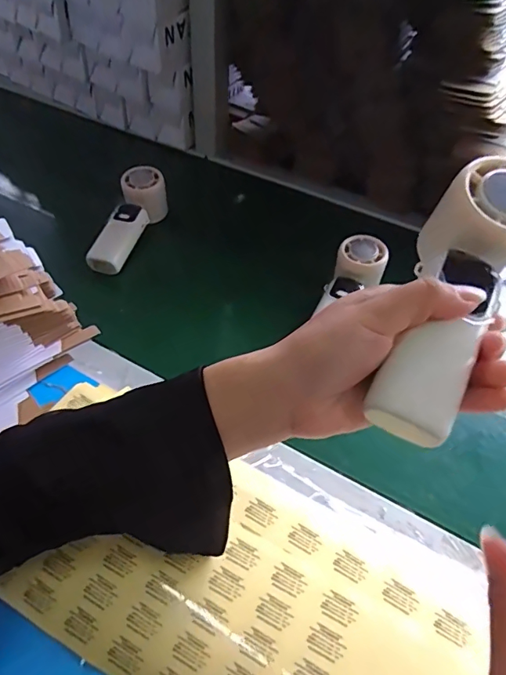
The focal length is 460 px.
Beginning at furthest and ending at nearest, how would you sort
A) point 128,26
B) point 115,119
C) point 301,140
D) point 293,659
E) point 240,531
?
point 115,119
point 301,140
point 128,26
point 240,531
point 293,659

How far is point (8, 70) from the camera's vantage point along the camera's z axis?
0.970m

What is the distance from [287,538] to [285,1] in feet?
2.193

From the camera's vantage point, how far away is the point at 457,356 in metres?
0.234

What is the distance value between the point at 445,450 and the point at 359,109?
19.36 inches

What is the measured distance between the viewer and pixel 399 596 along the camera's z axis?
306 mm

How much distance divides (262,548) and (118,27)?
2.303ft

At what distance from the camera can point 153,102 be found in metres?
0.768

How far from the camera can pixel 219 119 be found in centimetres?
76.8

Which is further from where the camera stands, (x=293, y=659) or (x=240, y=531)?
(x=240, y=531)

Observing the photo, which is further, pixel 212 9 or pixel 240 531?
pixel 212 9

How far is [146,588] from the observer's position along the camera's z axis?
303 millimetres

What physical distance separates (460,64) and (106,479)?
23.79 inches

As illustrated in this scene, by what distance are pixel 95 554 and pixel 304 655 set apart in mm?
157

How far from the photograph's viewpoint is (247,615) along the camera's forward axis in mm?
293

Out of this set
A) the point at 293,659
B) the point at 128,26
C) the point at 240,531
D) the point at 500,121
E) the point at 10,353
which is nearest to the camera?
the point at 293,659

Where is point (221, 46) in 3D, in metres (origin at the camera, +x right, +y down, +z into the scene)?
(-0.047, -0.416, 0.713)

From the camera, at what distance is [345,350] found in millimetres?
225

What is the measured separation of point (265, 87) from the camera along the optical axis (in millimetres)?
736

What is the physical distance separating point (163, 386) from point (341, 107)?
22.89 inches

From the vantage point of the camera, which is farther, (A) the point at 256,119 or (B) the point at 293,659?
(A) the point at 256,119

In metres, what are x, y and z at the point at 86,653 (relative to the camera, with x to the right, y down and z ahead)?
(-0.110, 0.209, 0.287)

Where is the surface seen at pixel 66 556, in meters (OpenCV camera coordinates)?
(-0.133, 0.157, 0.317)
